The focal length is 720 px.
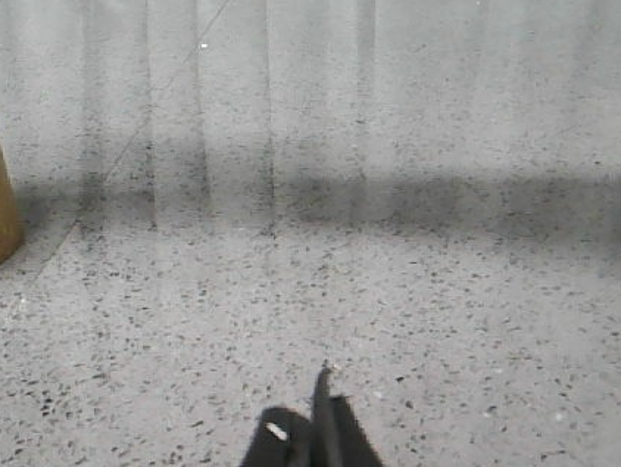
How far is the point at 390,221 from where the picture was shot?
308mm

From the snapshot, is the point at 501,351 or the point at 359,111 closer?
the point at 501,351

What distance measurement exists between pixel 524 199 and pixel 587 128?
0.098 metres

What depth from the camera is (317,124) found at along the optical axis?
409 millimetres

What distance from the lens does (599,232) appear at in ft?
0.976

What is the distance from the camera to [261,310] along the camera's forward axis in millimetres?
254

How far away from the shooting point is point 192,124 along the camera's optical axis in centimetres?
41.3

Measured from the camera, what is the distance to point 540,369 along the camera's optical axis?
22.4cm

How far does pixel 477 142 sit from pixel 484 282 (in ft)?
0.441

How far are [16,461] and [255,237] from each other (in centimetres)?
13.4

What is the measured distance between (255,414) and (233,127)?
230 millimetres

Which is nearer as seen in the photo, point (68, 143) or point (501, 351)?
point (501, 351)

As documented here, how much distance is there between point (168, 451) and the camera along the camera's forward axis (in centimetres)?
19.6

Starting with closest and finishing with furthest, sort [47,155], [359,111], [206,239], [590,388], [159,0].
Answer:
[590,388]
[206,239]
[47,155]
[359,111]
[159,0]

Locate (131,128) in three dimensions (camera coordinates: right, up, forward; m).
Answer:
(-0.100, 0.059, 0.408)

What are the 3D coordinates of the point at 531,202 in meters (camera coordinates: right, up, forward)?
(0.097, 0.013, 0.321)

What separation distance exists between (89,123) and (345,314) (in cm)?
23.7

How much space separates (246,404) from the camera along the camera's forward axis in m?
0.212

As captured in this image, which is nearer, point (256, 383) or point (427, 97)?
point (256, 383)

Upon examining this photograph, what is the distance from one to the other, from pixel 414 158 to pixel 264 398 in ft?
0.614

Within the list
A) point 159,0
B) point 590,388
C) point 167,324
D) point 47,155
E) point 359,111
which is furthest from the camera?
point 159,0

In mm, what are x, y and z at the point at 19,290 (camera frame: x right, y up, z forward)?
(-107, -21, 266)

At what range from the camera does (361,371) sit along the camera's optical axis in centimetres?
22.4
